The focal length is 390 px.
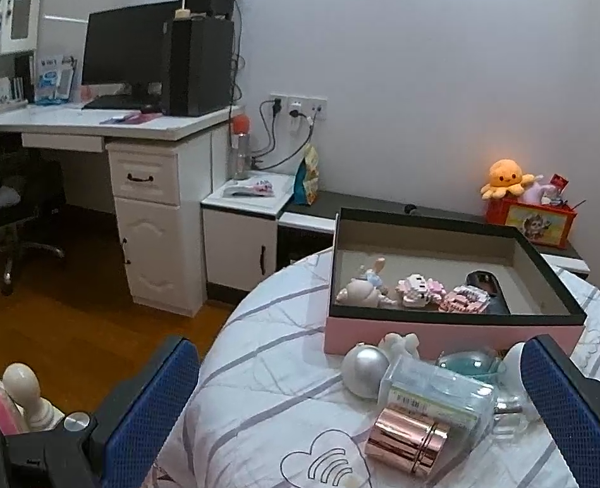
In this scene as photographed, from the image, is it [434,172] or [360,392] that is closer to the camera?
[360,392]

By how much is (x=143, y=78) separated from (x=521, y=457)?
1753 mm

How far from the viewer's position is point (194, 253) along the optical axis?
4.716ft

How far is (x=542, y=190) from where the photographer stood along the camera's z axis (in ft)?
4.190

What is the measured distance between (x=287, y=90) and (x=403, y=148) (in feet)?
1.764

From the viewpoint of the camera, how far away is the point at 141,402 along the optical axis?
8.1 centimetres

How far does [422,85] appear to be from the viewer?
54.50 inches

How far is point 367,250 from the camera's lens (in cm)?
55.5

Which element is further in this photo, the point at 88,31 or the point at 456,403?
the point at 88,31

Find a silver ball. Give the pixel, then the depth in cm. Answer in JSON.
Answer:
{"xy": [365, 365], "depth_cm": 31.3}

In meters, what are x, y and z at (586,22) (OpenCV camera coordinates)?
(1.127, -0.900, 1.064)

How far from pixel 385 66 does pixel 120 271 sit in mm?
1483

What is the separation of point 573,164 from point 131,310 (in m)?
1.945

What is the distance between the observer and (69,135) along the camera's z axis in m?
1.250

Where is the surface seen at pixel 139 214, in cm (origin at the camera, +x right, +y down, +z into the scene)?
(-57.9, -9.9, 131.3)

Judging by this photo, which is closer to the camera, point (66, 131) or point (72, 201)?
point (66, 131)

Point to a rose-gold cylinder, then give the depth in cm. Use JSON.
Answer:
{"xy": [413, 445], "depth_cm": 24.0}

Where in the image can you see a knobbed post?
(21,381)

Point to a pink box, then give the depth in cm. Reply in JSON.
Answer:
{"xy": [454, 335], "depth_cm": 34.7}

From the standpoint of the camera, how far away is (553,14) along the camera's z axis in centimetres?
109.9

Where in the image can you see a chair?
(12, 202)

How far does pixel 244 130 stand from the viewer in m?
1.531

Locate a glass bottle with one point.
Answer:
(511, 413)
